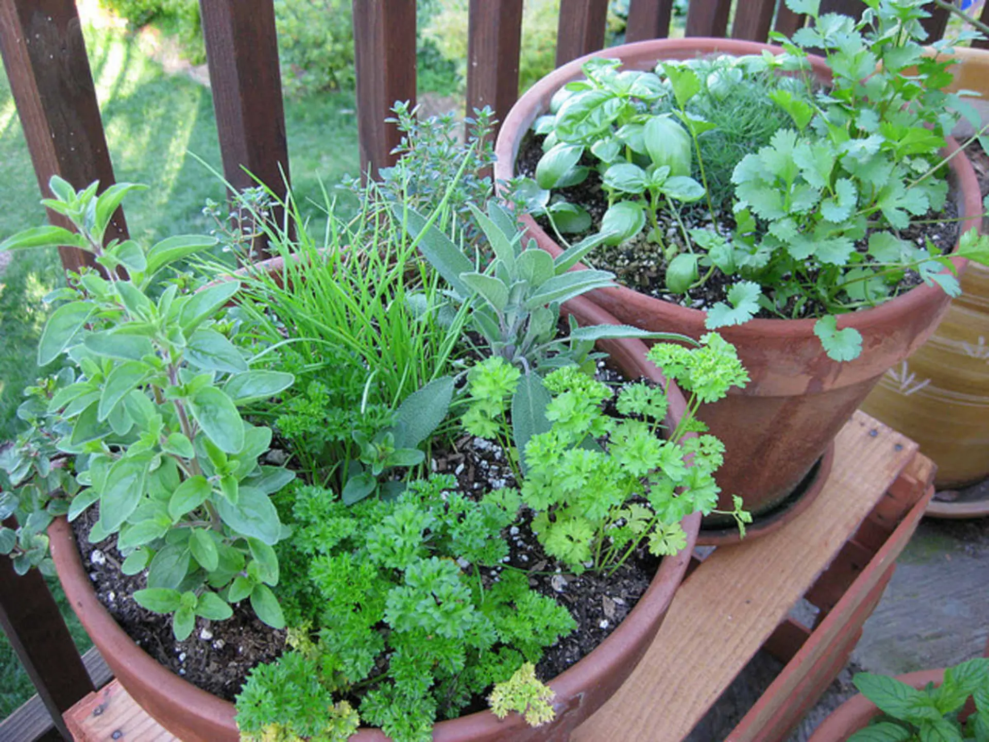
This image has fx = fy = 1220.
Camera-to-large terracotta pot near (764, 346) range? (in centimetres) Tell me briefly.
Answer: About 84.0 cm from the camera.
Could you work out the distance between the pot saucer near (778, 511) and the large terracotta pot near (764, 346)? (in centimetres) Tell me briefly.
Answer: 20.8 cm
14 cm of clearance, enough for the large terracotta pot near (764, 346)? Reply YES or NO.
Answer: NO
